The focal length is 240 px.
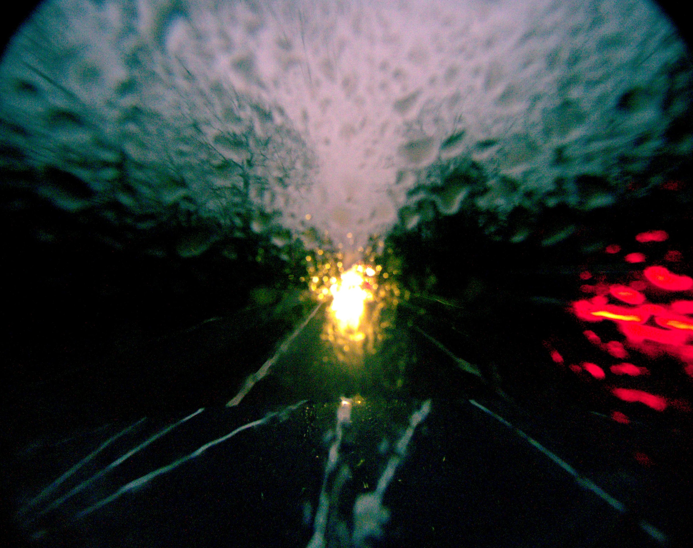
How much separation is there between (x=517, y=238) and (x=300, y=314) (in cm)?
1636

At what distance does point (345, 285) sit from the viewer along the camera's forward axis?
28214mm

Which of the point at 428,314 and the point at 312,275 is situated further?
the point at 312,275

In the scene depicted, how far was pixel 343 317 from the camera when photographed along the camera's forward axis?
9671mm

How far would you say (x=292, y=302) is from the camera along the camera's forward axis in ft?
52.1

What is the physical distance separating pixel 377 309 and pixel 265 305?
7345mm

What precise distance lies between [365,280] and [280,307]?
1510 inches

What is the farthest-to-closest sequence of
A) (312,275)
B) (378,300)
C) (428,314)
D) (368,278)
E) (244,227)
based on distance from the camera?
(312,275), (368,278), (244,227), (378,300), (428,314)

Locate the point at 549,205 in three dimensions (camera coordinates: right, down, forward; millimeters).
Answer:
(14972, -5288, 18041)

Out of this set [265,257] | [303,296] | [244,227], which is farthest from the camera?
[265,257]

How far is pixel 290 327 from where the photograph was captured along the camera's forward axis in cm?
814

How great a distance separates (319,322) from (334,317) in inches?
39.3

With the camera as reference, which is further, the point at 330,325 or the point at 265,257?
the point at 265,257

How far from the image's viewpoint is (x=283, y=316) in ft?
34.9

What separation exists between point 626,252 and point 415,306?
930 cm

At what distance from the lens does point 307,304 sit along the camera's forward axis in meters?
14.3

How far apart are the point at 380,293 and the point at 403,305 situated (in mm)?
8238

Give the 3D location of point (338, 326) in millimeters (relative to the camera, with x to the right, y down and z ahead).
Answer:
(-305, 1620, 7960)

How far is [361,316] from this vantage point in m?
9.61

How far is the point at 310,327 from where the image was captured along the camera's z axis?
7751 millimetres

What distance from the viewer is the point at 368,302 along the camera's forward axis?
566 inches

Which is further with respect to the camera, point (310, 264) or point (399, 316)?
point (310, 264)

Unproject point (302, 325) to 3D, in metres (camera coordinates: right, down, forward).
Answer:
(-1.53, 1.65, 8.22)
